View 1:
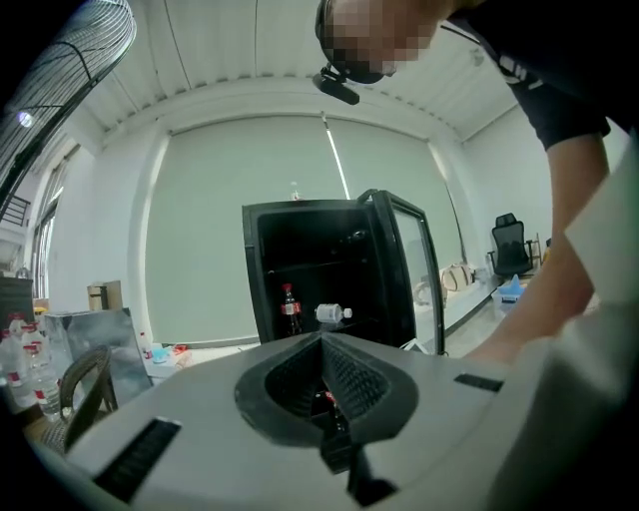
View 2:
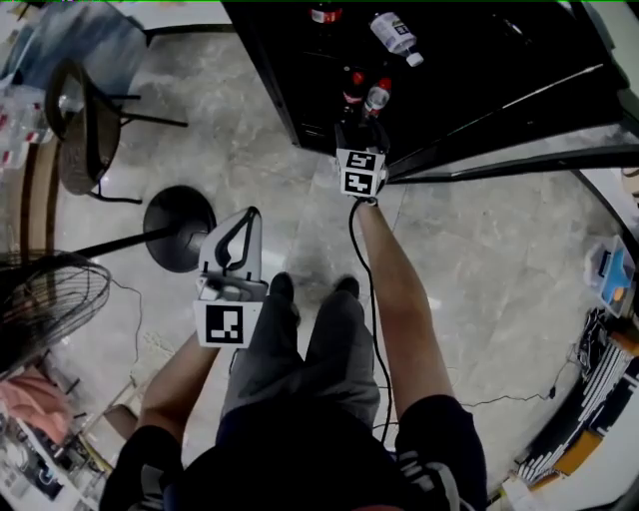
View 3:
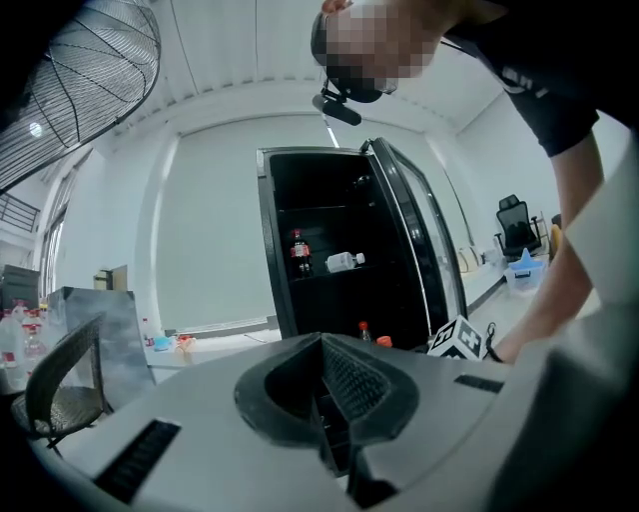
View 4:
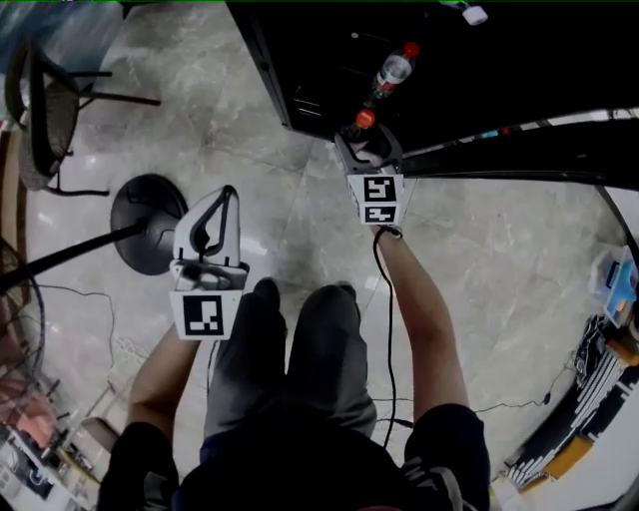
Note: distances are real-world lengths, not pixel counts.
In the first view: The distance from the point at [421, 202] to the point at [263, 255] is 199.7 cm.
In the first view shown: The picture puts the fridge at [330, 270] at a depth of 53.3 cm.
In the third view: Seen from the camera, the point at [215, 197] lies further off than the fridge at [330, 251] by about 60.6 cm.
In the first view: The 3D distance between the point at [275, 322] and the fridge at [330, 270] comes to 26.1 cm.
